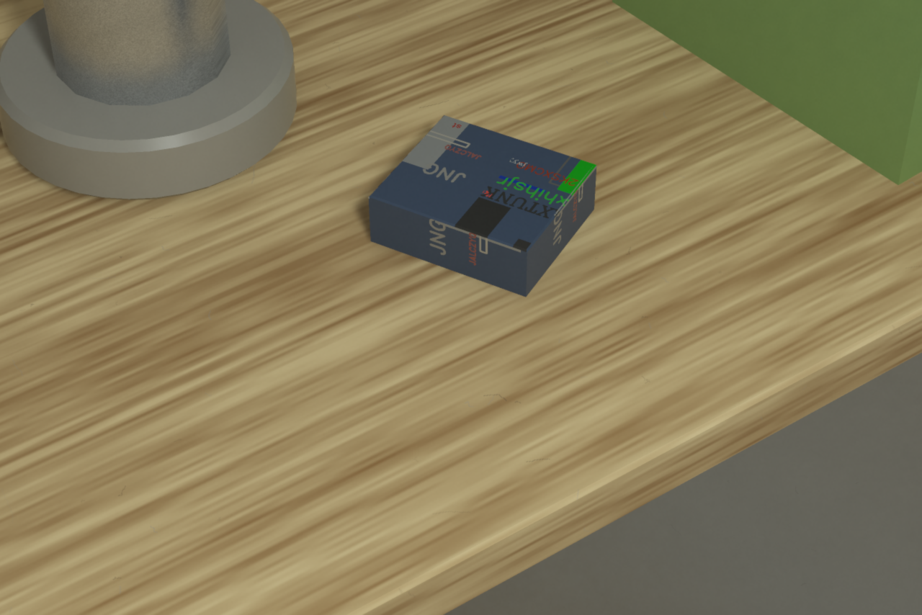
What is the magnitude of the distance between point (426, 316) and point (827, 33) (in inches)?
9.26

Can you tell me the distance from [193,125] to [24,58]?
10.2cm

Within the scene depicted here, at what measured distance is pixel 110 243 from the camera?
2.787 feet

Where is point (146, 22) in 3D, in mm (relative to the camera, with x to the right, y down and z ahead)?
(-141, -128, 839)

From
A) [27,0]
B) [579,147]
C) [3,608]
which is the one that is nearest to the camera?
[3,608]

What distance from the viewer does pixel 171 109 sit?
2.840 feet

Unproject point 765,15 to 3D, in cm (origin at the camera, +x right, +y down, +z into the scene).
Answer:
(14.7, -14.1, 90.1)

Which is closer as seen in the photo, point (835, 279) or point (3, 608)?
point (3, 608)

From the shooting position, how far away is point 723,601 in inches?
67.00

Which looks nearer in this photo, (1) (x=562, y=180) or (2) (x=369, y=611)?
(2) (x=369, y=611)

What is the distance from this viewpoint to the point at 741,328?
2.644ft

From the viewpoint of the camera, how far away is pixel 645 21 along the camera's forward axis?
0.978 meters

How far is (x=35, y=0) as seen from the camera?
3.271 feet

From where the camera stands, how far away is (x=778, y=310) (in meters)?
0.814

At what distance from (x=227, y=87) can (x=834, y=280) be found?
0.966 ft

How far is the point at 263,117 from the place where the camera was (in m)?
0.876

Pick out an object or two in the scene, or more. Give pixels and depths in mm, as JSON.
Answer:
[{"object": "box", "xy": [482, 204], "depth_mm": 825}]

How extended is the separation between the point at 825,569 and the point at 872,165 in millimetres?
909
